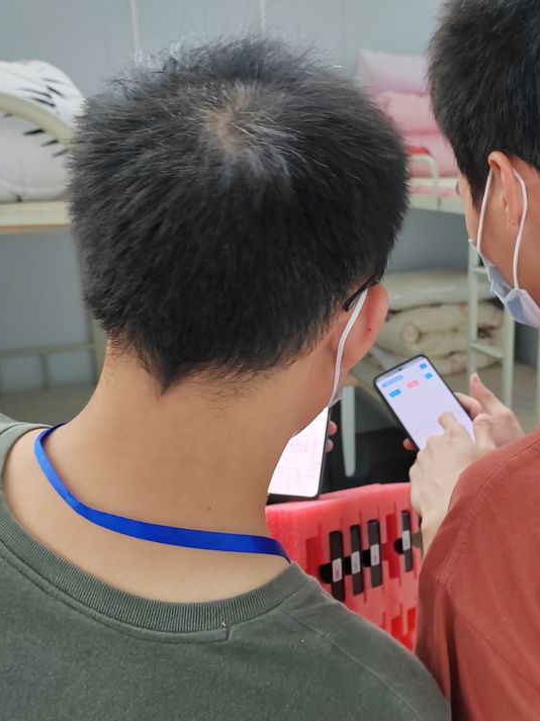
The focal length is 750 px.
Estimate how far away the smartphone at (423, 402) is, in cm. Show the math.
Opposite edges: (415, 356), (470, 435)
Actual size across the view ≈ 11.2 cm
Size in pixels = √((470 − 415)² + (435 − 356)²) = 96 px
Distance from the camera = focal length × actual size / size in pixels = 750 × 11.2 / 96 = 87.5 cm
